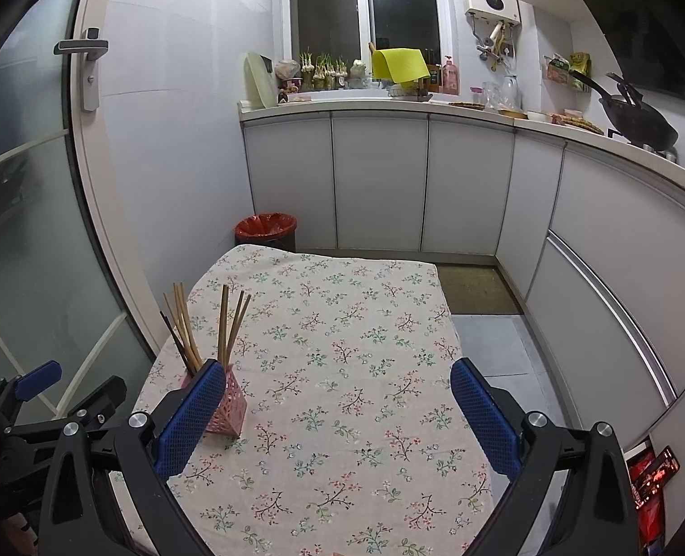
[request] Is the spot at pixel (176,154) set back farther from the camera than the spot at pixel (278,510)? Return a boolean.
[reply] True
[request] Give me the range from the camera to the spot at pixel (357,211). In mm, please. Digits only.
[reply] 1227
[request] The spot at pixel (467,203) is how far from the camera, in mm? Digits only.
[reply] 1137
